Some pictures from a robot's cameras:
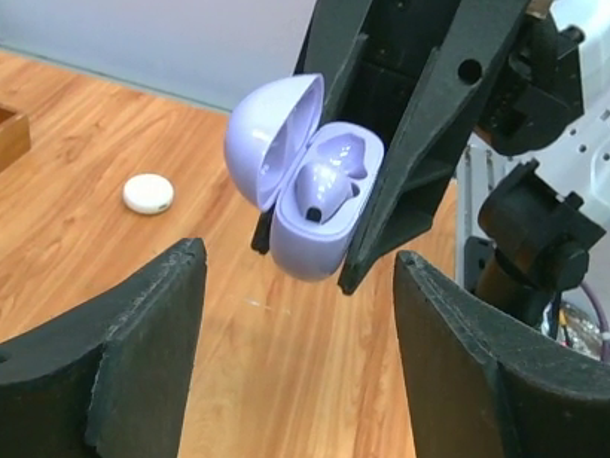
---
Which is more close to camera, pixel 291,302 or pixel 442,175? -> Pixel 442,175
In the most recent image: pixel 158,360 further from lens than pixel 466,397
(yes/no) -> Yes
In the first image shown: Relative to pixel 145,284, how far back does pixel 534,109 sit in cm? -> ~19.9 cm
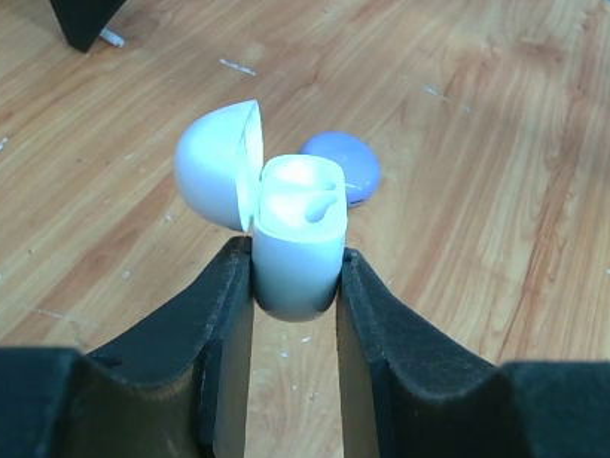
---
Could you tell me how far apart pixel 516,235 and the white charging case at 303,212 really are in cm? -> ~27.6 cm
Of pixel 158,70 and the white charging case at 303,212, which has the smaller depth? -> The white charging case at 303,212
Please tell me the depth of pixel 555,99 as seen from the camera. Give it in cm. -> ~46.3 cm
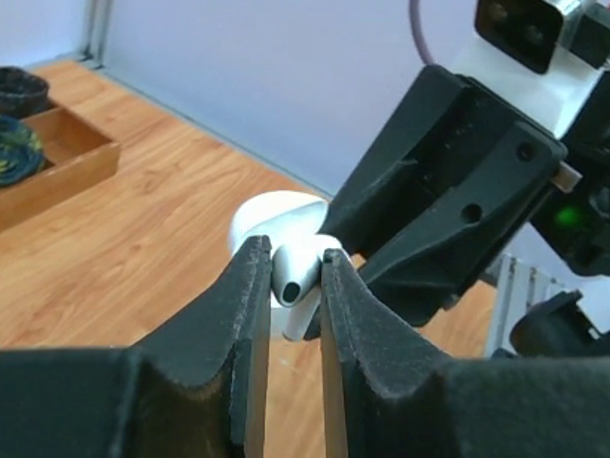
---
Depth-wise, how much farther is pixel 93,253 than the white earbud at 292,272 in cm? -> ~43.7 cm
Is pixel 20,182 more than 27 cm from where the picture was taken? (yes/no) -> Yes
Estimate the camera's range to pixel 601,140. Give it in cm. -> ~30.7 cm
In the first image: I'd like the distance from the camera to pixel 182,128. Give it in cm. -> ~70.1 cm
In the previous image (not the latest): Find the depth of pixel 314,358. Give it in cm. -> ~28.4 cm
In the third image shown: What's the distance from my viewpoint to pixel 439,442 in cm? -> ~3.6 cm
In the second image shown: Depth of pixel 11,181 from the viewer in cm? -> ~29.3 cm
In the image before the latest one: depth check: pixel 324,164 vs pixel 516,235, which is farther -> Pixel 516,235
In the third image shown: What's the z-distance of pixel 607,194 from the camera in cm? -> ~33.0 cm
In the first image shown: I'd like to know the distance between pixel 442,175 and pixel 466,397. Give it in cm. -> ~13.4 cm
